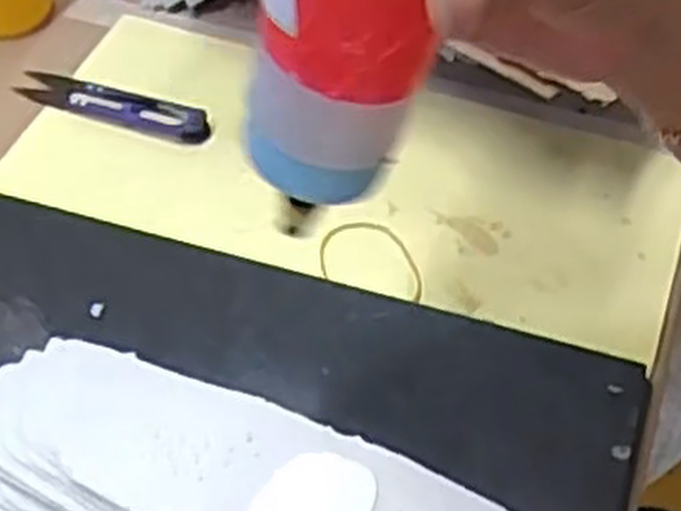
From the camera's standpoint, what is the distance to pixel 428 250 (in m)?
0.455

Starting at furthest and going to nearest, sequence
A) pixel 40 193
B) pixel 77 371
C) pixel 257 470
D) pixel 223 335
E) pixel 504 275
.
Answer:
pixel 40 193 > pixel 504 275 > pixel 223 335 > pixel 77 371 > pixel 257 470

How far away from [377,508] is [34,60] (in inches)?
13.26

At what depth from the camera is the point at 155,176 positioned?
1.672 ft

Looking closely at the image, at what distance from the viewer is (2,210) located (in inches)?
17.45

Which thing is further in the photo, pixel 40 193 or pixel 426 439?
pixel 40 193

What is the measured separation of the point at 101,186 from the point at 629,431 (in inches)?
11.31

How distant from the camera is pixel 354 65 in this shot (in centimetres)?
26.2

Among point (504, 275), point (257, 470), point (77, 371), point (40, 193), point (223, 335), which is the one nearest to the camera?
point (257, 470)

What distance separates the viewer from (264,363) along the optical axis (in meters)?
0.390

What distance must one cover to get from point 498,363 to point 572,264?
84 mm

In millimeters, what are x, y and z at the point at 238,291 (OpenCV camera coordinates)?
(-40, 15, 410)

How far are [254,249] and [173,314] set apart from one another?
4.61 inches

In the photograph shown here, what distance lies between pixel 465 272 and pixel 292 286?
85mm

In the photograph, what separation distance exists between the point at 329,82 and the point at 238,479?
12.5 centimetres

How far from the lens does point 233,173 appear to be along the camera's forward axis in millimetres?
507

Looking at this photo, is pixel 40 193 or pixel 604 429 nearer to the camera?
pixel 604 429

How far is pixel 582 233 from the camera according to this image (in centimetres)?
46.0

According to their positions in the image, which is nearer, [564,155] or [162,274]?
[162,274]

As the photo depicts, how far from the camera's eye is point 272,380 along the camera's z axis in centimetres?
38.7

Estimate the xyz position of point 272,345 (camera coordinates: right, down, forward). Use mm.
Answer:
(-26, 35, 394)

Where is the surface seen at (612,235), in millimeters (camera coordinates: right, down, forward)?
(126, -10, 456)

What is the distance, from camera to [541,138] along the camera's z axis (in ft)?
1.611
